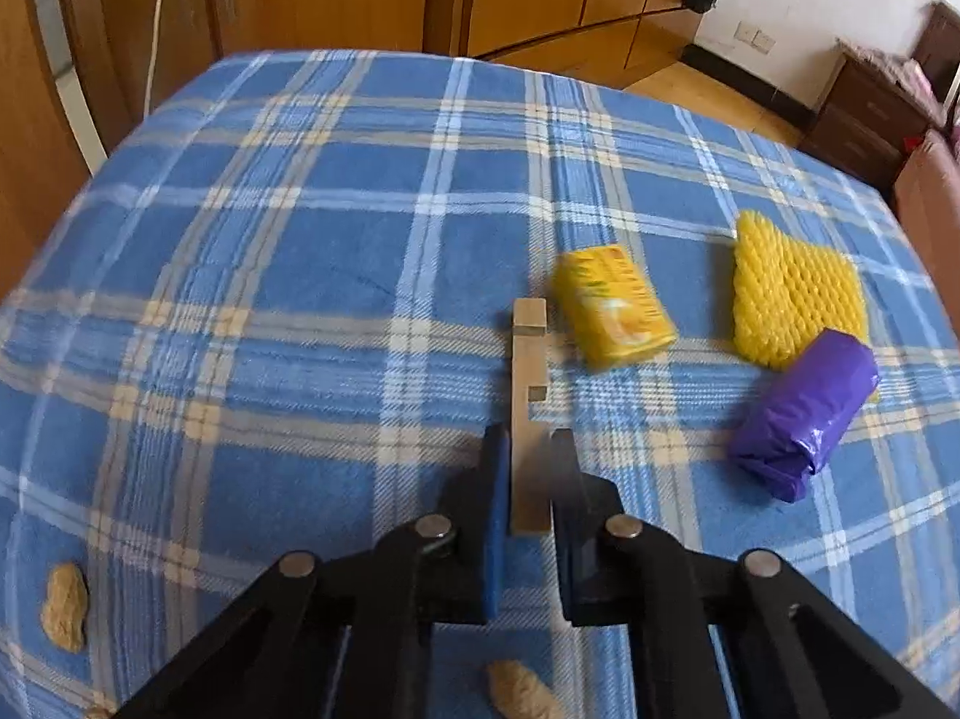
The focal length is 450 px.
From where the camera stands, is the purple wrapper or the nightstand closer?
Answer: the purple wrapper
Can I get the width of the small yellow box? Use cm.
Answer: around 3.0 cm
